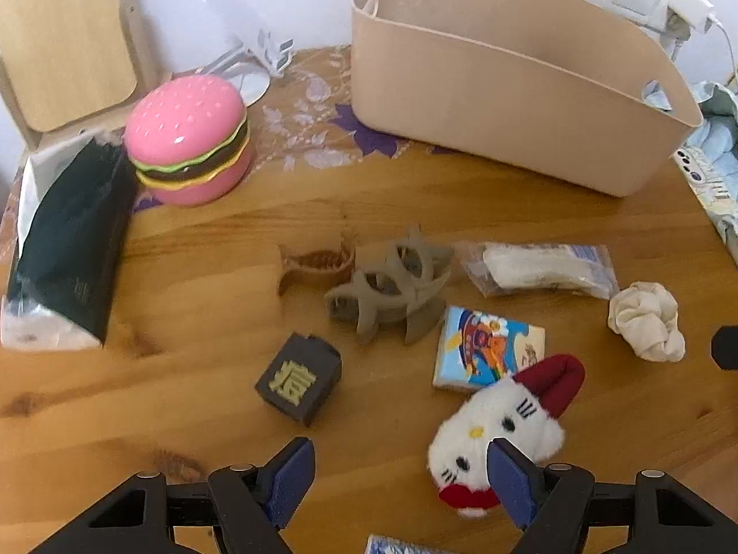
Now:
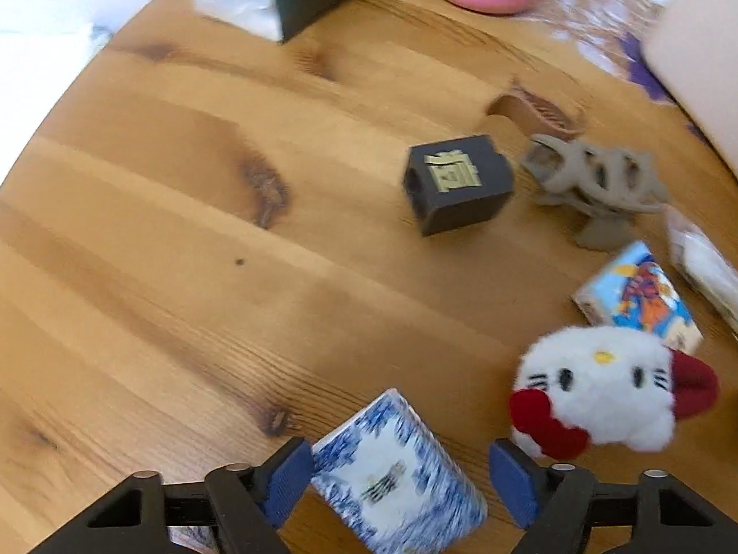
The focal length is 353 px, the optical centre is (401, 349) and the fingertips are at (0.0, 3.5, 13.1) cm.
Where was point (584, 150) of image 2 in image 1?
[366, 276]
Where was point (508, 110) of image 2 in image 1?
[292, 280]
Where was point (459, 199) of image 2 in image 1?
[312, 398]
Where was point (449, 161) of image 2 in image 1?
[285, 376]
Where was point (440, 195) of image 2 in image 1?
[298, 407]
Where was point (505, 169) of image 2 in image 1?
[324, 348]
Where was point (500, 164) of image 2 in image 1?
[318, 346]
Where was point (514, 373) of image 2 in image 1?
[431, 478]
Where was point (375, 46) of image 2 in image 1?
[166, 296]
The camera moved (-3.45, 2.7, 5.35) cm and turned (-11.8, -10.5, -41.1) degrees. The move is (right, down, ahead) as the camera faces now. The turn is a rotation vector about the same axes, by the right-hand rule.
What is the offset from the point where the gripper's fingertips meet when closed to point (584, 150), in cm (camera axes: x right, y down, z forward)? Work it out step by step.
In image 1: (366, 276)
Lens distortion: too large to triangulate
Depth by eye ≈ 15.4 cm
Right of the camera ≈ 10.1 cm
Down from the camera ≈ -11.1 cm
From the fingertips = (right, down, depth) - fingertips = (10.1, -11.1, 15.4) - (0.0, 3.5, 13.1) = (10.1, -14.6, 2.3) cm
Between the fingers? no
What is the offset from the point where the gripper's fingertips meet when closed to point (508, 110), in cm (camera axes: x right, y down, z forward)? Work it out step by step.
In image 1: (292, 280)
Lens distortion: too large to triangulate
Depth by eye ≈ 17.5 cm
Right of the camera ≈ 6.6 cm
Down from the camera ≈ -14.8 cm
From the fingertips = (right, down, depth) - fingertips = (6.6, -14.8, 17.5) - (0.0, 3.5, 13.1) = (6.6, -18.3, 4.4) cm
Between the fingers? no
